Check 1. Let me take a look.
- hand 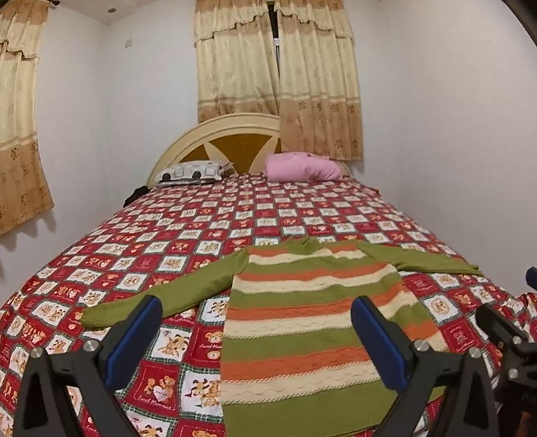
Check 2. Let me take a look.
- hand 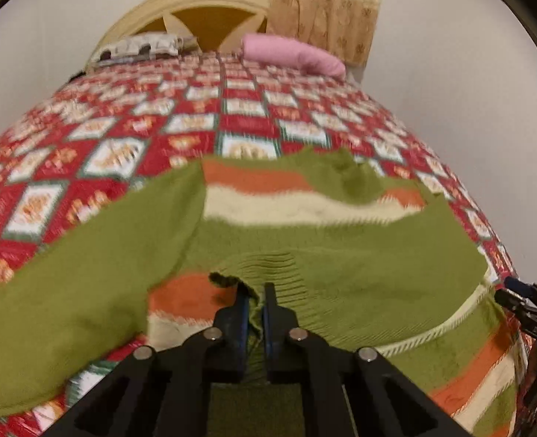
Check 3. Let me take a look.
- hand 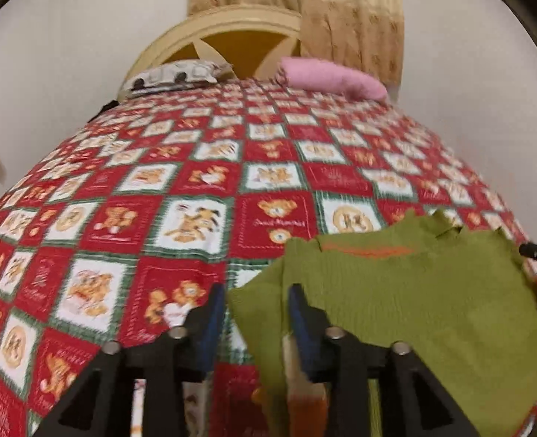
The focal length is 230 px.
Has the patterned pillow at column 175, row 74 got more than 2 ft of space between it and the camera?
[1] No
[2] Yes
[2] Yes
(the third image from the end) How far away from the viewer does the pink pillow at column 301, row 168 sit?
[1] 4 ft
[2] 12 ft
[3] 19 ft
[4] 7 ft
[1] 4 ft
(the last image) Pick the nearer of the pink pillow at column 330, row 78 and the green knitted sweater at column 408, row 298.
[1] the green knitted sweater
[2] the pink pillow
[1] the green knitted sweater
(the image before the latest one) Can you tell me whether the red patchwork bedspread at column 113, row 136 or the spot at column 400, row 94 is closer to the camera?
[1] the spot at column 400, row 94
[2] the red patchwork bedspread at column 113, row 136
[2] the red patchwork bedspread at column 113, row 136
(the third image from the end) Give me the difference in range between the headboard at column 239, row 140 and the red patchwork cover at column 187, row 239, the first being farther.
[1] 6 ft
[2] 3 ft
[2] 3 ft
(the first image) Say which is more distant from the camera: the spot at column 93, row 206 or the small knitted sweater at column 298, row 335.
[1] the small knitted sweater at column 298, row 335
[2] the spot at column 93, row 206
[2] the spot at column 93, row 206
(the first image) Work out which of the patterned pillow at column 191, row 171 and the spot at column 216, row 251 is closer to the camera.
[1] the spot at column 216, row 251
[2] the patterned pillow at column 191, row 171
[1] the spot at column 216, row 251
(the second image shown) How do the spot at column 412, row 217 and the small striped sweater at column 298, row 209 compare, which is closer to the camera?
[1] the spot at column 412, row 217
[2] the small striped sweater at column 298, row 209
[2] the small striped sweater at column 298, row 209
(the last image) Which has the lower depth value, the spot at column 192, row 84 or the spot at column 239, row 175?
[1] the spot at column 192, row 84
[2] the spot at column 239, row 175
[2] the spot at column 239, row 175
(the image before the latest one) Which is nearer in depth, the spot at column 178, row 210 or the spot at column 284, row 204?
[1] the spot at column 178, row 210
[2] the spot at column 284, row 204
[1] the spot at column 178, row 210
